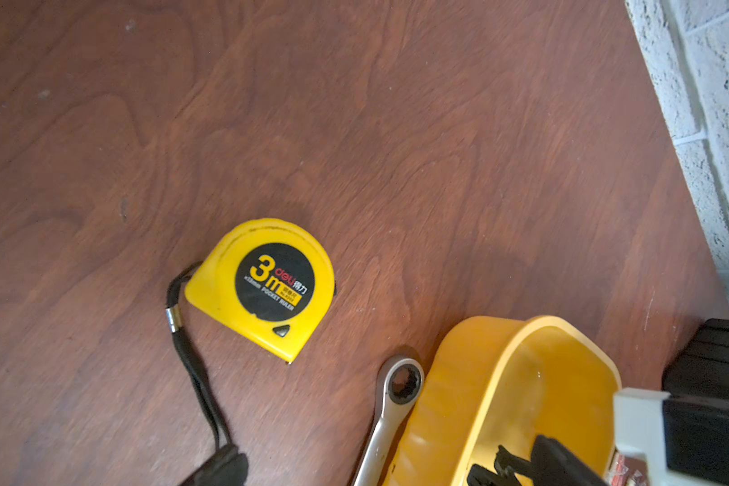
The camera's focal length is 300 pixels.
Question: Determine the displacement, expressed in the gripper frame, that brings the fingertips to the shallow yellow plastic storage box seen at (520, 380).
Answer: Right: 11.3 centimetres / down: 11.3 centimetres / forward: 13.9 centimetres

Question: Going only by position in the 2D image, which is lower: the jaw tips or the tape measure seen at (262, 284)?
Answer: The jaw tips

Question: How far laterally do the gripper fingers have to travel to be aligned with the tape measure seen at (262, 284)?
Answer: Left: 6.0 centimetres

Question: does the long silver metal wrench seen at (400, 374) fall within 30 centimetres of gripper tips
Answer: Yes

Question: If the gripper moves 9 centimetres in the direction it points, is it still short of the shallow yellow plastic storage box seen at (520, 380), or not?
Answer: Yes

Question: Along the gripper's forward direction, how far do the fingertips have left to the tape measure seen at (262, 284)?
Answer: Around 5.8 centimetres

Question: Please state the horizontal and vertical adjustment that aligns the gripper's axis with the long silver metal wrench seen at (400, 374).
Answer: Right: 0.4 centimetres / down: 6.5 centimetres

